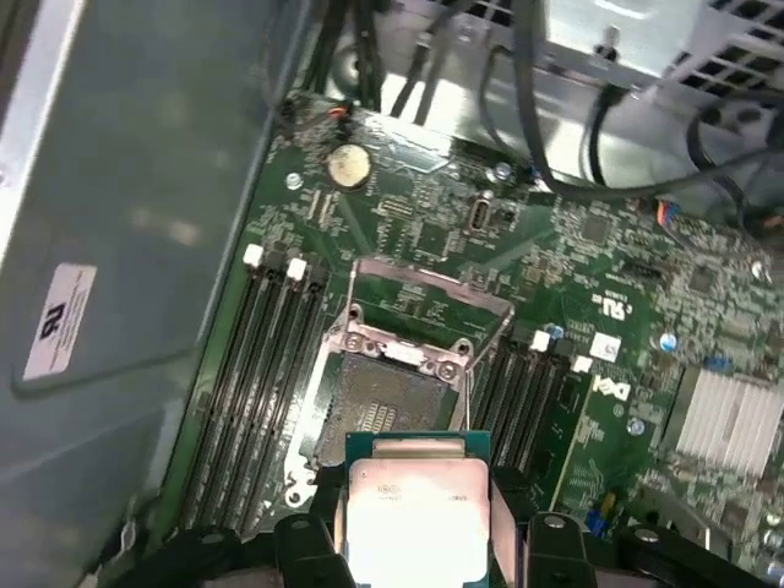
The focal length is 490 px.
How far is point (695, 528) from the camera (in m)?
0.18
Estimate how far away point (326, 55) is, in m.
0.25
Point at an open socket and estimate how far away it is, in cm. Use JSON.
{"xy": [386, 397], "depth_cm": 23.4}
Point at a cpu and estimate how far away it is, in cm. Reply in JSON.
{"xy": [410, 516], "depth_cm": 13.9}
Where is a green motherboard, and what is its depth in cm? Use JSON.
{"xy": [613, 245], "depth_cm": 23.8}
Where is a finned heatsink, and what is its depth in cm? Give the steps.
Pixel: (729, 418)
Edges: (717, 468), (744, 381)
Span in the image = √((744 - 717)² + (468 - 381)²) = 91 px
Real span ≈ 4.4 cm
Depth = focal length × real span / span in the image = 490 × 4.4 / 91 = 23.7 cm
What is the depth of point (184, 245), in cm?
18.4
